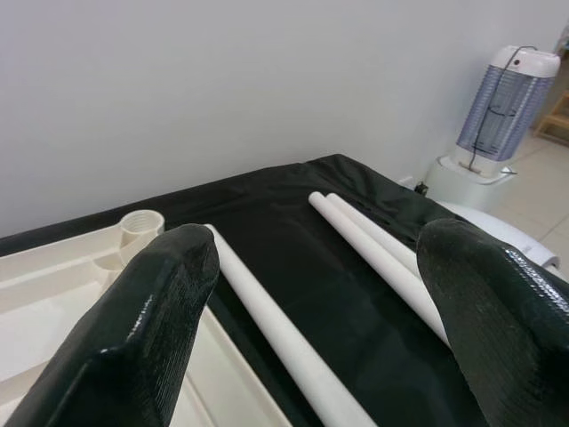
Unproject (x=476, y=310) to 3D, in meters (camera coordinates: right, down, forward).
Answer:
(0.038, 0.020, 0.074)

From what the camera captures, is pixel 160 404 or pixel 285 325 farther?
pixel 285 325

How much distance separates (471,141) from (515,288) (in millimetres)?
1252

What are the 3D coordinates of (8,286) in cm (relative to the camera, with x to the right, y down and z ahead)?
(-30.0, 8.1, 38.5)

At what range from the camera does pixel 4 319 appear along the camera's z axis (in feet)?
1.177

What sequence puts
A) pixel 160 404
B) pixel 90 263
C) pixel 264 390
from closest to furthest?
1. pixel 160 404
2. pixel 264 390
3. pixel 90 263

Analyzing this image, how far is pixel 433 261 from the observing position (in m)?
0.094

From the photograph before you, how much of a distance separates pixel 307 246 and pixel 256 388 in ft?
0.788

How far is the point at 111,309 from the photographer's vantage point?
0.206ft

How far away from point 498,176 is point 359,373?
1.058 metres

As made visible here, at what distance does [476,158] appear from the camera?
1168 mm

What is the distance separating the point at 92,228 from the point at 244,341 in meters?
0.281

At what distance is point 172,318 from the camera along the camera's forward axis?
68mm

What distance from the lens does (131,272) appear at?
2.82 inches

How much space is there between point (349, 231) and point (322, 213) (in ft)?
0.233

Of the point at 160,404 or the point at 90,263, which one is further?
the point at 90,263

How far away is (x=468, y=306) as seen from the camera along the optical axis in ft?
0.251

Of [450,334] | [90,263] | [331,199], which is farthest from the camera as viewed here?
[331,199]

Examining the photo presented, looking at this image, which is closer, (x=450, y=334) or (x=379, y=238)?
(x=450, y=334)

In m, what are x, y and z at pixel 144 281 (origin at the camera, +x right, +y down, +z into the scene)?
(-0.027, 0.013, 0.068)

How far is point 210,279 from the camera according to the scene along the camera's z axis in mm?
97

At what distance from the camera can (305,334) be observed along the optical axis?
0.389 meters

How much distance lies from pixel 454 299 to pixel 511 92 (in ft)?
4.056
